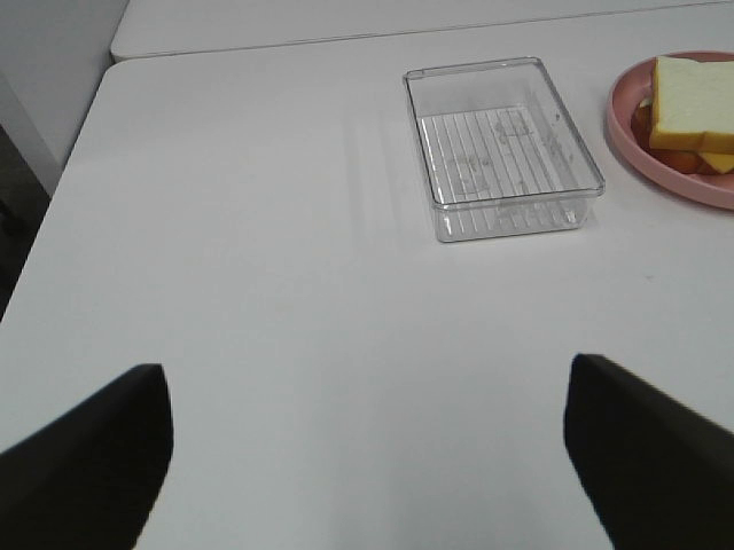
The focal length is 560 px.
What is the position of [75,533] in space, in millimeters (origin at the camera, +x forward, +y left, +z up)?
(83, 42, -41)

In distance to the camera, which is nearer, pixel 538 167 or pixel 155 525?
pixel 155 525

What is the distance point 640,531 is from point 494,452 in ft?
0.900

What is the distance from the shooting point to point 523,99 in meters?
0.574

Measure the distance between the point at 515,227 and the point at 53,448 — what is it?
417 mm

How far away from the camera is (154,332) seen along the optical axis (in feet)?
1.399

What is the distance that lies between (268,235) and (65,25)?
0.346 meters

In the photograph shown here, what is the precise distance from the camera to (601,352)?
396 millimetres

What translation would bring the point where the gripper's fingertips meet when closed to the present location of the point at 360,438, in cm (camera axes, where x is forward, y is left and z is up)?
(24.4, 0.3, -8.9)

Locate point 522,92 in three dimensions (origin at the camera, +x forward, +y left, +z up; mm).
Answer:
(570, -158, 158)

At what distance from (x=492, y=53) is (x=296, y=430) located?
0.481m

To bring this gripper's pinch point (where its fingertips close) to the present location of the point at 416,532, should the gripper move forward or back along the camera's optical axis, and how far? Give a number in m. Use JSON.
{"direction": "forward", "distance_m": 0.206}

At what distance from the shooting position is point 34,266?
0.477 metres

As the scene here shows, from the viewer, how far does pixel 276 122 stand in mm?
589

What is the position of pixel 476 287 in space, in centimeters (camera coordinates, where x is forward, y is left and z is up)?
(43.8, -8.6, -2.9)

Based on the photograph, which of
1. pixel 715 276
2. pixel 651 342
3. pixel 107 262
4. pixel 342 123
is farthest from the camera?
pixel 342 123

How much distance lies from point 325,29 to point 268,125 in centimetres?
19.4

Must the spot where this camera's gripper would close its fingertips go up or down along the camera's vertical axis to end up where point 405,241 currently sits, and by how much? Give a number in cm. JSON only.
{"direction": "up", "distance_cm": 3.9}

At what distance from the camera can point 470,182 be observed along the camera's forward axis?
20.20 inches

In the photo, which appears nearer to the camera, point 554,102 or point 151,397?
point 151,397

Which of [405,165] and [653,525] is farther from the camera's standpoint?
[405,165]

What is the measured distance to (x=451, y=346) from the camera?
1.328 ft

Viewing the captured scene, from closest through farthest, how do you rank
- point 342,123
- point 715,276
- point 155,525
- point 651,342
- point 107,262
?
point 155,525
point 651,342
point 715,276
point 107,262
point 342,123

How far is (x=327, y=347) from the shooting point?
1.343 ft

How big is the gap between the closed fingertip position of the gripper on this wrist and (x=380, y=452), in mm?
256

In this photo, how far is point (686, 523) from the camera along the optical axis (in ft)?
0.266

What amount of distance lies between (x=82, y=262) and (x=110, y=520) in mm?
430
